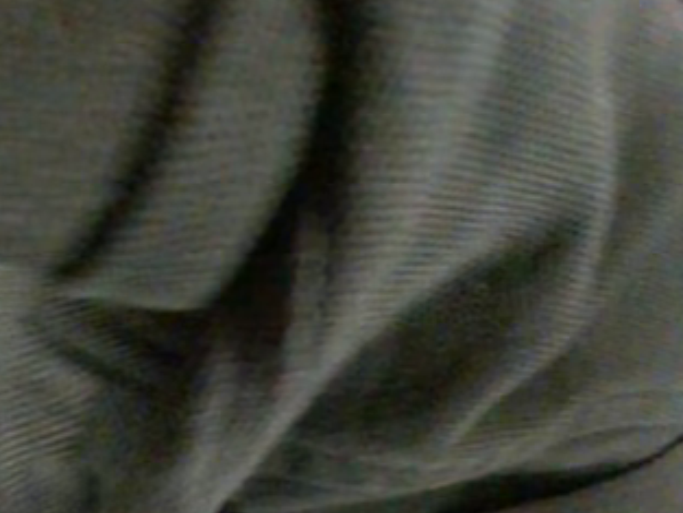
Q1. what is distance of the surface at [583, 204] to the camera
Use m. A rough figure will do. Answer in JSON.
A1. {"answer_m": 0.10}

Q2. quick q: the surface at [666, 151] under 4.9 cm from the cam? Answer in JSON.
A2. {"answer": false}

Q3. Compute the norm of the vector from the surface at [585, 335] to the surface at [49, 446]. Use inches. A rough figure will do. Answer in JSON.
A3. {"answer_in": 3}

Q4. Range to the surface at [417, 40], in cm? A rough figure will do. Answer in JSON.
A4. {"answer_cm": 8}

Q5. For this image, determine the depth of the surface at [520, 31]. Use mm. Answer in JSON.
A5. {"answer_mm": 84}

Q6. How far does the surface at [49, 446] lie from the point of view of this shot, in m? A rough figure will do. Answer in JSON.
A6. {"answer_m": 0.08}

